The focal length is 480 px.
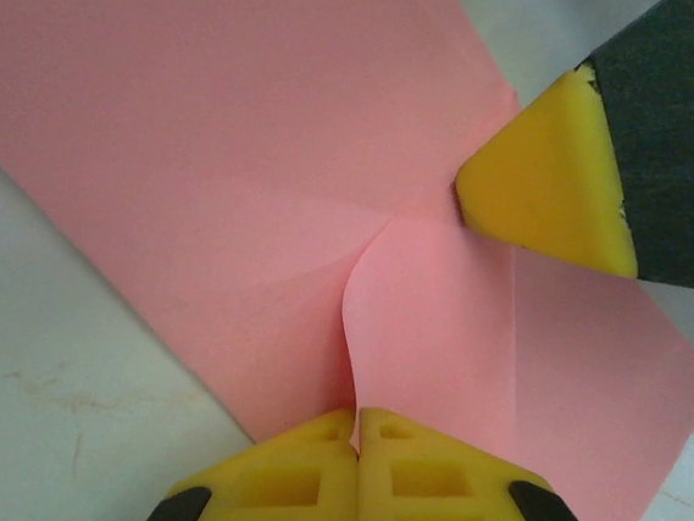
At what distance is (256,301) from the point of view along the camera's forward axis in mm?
90

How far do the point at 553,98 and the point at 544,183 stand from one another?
14mm

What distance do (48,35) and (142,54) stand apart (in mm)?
14

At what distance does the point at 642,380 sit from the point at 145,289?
0.434 ft

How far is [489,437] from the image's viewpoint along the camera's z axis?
109mm

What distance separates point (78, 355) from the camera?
77 millimetres

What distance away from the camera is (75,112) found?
0.078m

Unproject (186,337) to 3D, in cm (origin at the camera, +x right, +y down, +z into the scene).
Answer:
(-2.8, 1.3, 8.4)

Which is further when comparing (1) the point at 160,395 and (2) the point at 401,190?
(2) the point at 401,190

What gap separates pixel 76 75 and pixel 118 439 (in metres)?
0.061

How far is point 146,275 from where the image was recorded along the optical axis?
0.270ft

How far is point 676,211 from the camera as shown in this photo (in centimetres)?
6.9

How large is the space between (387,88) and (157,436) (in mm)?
82

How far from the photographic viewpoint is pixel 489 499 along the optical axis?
0.200 ft

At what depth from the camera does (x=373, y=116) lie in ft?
0.335

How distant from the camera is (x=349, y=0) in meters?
0.101

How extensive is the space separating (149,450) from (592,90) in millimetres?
92

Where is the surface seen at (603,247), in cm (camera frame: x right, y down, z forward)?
(4.1, -0.2, 7.5)

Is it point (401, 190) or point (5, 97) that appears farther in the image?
point (401, 190)

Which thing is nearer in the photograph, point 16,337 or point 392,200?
point 16,337

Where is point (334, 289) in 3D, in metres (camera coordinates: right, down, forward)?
(-0.002, 0.006, 0.096)
